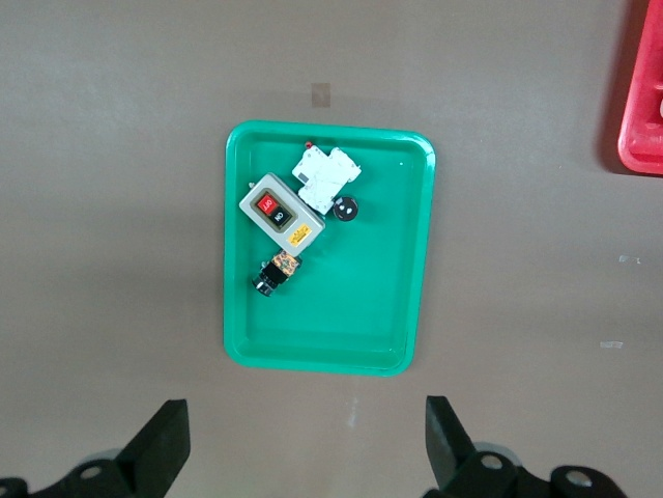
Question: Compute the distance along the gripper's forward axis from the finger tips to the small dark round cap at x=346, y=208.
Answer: That'd be 33.8 cm.

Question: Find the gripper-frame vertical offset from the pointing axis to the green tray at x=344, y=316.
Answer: The up/down offset of the green tray at x=344, y=316 from the tool axis, in the gripper frame, is 6.4 cm down.

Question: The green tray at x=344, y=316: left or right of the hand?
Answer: That's right.

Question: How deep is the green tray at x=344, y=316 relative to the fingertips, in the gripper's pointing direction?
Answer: About 40.7 cm.

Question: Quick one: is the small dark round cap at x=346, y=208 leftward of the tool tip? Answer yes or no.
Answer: No.

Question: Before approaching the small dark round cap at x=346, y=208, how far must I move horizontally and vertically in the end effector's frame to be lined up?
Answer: Move the gripper 2.4 cm right and 8.9 cm up.

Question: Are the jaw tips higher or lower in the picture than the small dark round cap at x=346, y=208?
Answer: In the picture, the jaw tips appear lower than the small dark round cap at x=346, y=208.

